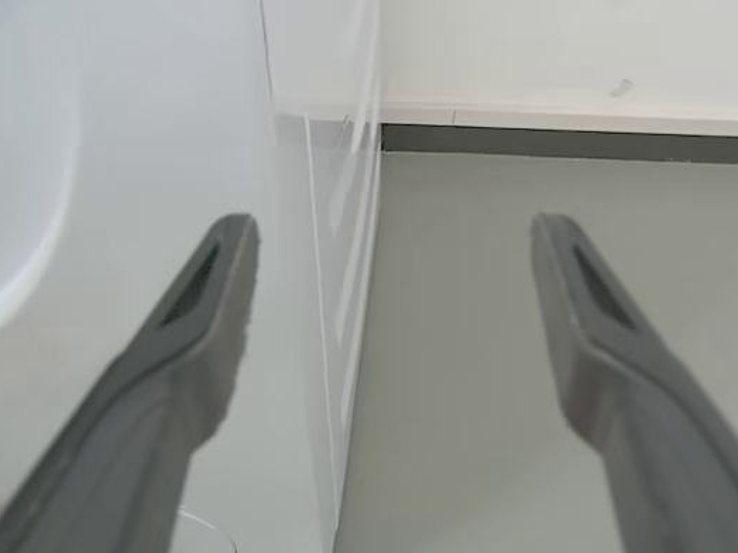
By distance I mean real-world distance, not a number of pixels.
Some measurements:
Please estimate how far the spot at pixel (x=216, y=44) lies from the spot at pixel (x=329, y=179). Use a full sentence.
Between the spot at pixel (x=216, y=44) and the spot at pixel (x=329, y=179), the distance is 7 inches.

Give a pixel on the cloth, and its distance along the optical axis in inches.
I'd need a view that shows the cloth, and this one doesn't.

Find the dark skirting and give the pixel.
(x=642, y=144)

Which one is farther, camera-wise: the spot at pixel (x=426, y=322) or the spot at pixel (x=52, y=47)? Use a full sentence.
Ranking the spot at pixel (x=426, y=322) and the spot at pixel (x=52, y=47) by depth, the farther comes out as the spot at pixel (x=426, y=322).

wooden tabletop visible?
no

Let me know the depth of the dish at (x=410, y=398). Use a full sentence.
I can't find the dish in this picture.

